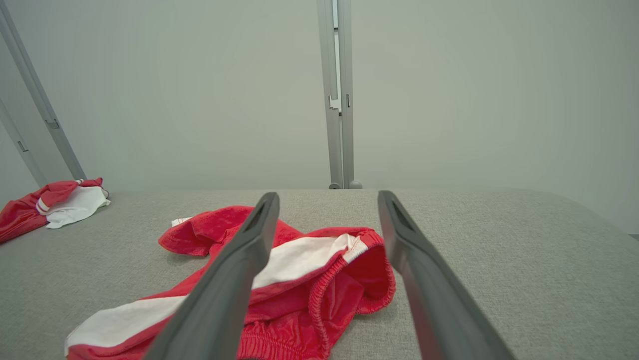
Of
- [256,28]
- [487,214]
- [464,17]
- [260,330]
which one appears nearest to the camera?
[260,330]

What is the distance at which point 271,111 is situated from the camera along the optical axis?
2.326 ft

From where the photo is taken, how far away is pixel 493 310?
0.222 m

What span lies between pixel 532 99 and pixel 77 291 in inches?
36.52

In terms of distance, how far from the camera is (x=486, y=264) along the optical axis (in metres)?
0.270

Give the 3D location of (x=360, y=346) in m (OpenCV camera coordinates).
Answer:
(0.034, 0.140, 0.204)

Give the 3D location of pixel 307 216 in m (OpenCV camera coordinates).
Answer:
(-0.018, 0.058, 0.379)

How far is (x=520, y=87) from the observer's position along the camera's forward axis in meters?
0.583

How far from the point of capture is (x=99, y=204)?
1.519 feet

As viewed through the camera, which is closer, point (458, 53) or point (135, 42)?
point (458, 53)

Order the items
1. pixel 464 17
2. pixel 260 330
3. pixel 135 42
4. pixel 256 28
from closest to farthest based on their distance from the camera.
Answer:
1. pixel 260 330
2. pixel 464 17
3. pixel 256 28
4. pixel 135 42

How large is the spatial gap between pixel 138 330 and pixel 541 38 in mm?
858

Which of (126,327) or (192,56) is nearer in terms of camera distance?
(126,327)

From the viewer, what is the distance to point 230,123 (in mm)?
744

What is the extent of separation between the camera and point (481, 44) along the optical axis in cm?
56.3

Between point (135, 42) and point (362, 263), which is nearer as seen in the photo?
point (362, 263)

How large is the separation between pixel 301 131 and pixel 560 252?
1.964ft

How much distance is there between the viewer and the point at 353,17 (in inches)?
23.06

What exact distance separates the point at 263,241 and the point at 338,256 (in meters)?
0.128

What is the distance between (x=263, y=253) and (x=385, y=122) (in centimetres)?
65.0

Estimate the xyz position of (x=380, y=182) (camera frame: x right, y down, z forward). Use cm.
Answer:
(18.9, 0.9, 75.6)

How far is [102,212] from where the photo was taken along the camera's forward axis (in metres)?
0.456

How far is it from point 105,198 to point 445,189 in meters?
0.659
